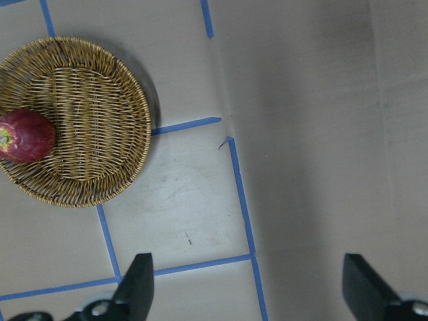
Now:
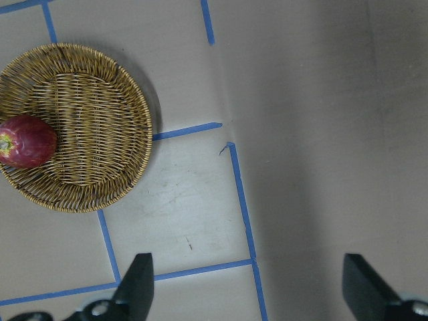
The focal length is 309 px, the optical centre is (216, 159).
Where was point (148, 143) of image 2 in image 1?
[147, 138]
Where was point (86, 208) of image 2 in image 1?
[85, 203]
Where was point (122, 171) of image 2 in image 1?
[121, 166]
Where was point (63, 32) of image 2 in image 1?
[60, 25]
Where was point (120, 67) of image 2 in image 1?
[118, 61]
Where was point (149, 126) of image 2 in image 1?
[148, 121]
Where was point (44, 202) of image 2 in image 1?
[43, 197]
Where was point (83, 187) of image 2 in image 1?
[82, 182]
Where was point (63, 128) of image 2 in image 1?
[62, 122]
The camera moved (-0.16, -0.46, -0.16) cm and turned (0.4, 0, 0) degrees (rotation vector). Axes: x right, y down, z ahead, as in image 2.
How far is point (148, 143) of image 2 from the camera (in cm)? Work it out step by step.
Match in image 1: (147, 138)
Lens distortion: small
Without the rotation = (147, 138) rotated by (-0.4, 0, 0) degrees = (147, 140)
Parallax in y = 140 - 143 = -3 px, too small to triangulate
Estimated depth ≈ 45.7 cm
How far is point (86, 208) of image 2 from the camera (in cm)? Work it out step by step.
Match in image 1: (85, 203)
Lens distortion: small
Without the rotation = (85, 203) rotated by (-0.4, 0, 0) degrees = (85, 205)
Parallax in y = 205 - 208 = -3 px, too small to triangulate
Estimated depth ≈ 47.4 cm
